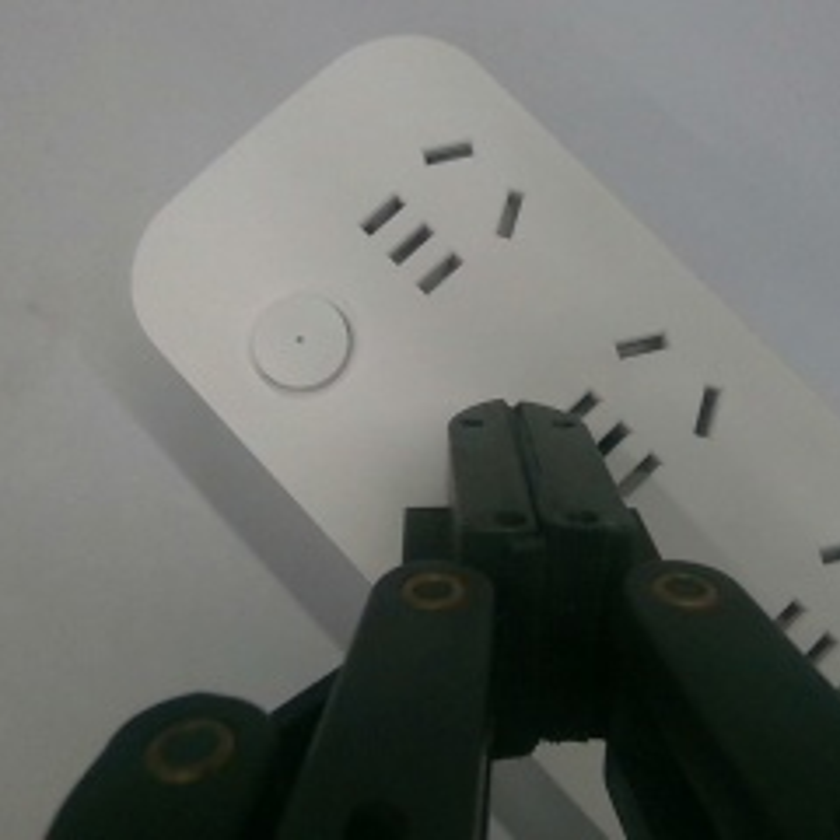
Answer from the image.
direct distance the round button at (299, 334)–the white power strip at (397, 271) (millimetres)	17
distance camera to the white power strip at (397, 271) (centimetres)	11.4
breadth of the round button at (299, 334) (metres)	0.014
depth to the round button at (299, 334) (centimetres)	11.2
